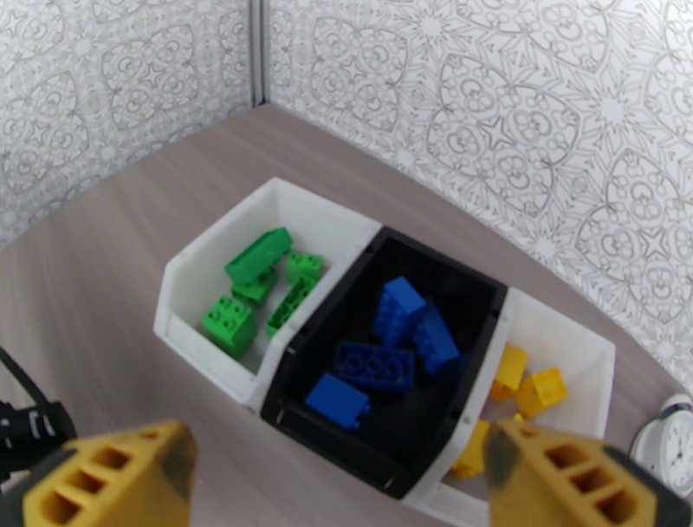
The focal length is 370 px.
<question>how far away is the black bin seen at (294, 415) from the camera in this shot
Measure in inches. Just the number.</question>
<answer>9.1</answer>
<question>Which sits closer to the camera, the spot at (618, 80) or the spot at (49, 314), in this frame?</question>
<answer>spot at (618, 80)</answer>
<question>For the log: distance between the black bin seen at (294, 415) and the spot at (167, 307) (inches)? Just the number.</question>
<answer>5.4</answer>
<question>camera to the spot at (254, 115) distance pls
Measure in inches. Just the number.</question>
<answer>23.8</answer>
<question>Please verify whether the lens is less than 8.2 in from the spot at (335, 17).</question>
<answer>No</answer>
<question>What's the distance to the spot at (182, 41) from the camera position (inches)? Just the number.</question>
<answer>19.1</answer>
<question>What depth does the camera see the spot at (167, 307) at (inches)? Just the number.</question>
<answer>10.7</answer>
<question>How far away from the viewer does the spot at (570, 407) sit (inches)? Just the number.</question>
<answer>10.0</answer>
